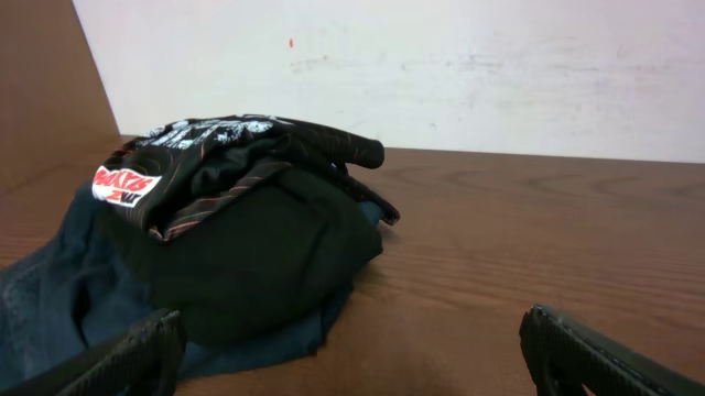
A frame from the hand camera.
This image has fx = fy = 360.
**Question:** For the log: distance between the spot at pixel (x=239, y=51) and the spot at pixel (x=383, y=325) (cm)?
**Answer:** 49 cm

**Question:** Which is farther away in this picture, the spot at pixel (x=393, y=372) or the spot at pixel (x=239, y=51)?
**Answer:** the spot at pixel (x=239, y=51)

**Question:** i need the depth for the spot at pixel (x=310, y=65)
(Unit: cm)
**Answer:** 57 cm

**Question:** what is distance of the spot at pixel (x=598, y=323) to the camera
(Unit: cm)
**Answer:** 30 cm

**Question:** Depth estimate for the spot at pixel (x=383, y=325), please. (Unit: cm)
**Answer:** 30 cm

**Question:** how far away is the spot at pixel (x=120, y=262) from the camera in this shot
(Unit: cm)
**Answer:** 28 cm

